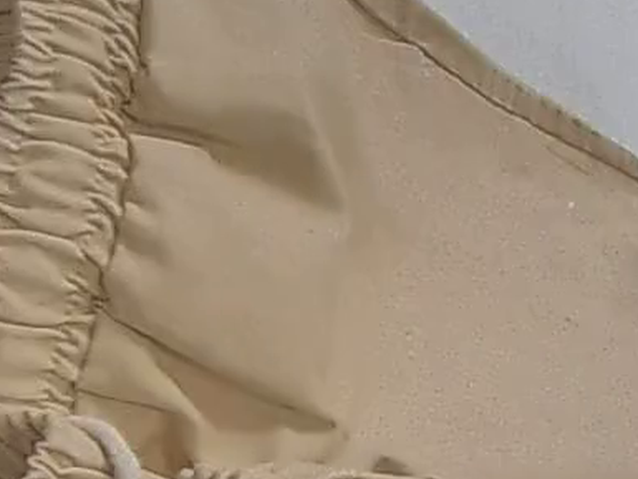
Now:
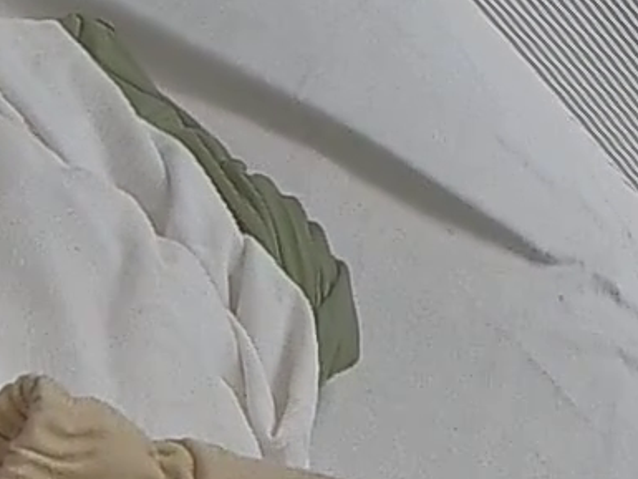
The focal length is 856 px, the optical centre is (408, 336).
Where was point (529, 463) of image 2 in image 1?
out of view
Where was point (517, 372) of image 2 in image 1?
out of view
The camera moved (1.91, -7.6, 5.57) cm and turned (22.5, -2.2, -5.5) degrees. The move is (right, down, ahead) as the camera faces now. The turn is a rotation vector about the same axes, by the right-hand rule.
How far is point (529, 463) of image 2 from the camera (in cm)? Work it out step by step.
Match in image 1: out of view, so can't triangulate
Estimated depth ≈ 44.5 cm
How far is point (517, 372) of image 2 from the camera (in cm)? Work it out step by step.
Match in image 1: out of view, so can't triangulate
Estimated depth ≈ 49.9 cm
